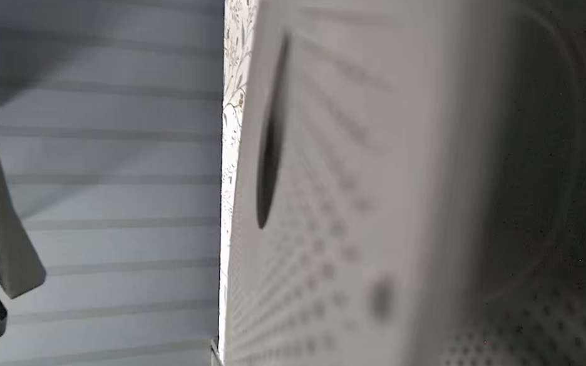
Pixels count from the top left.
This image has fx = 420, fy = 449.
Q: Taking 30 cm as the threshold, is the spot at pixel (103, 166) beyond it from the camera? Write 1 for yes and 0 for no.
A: 1
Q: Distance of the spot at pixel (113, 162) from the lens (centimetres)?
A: 54.9 cm
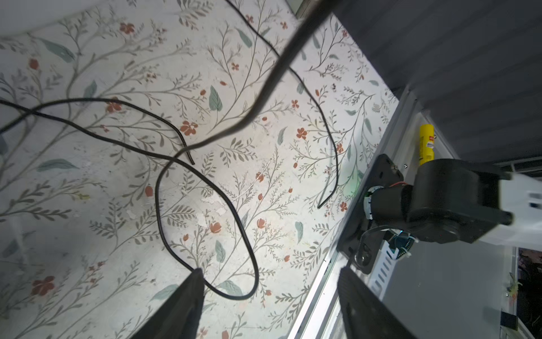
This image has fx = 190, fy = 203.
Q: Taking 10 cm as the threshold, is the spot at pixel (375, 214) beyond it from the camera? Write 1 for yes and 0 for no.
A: 1
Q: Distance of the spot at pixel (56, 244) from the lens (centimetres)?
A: 16.7 cm
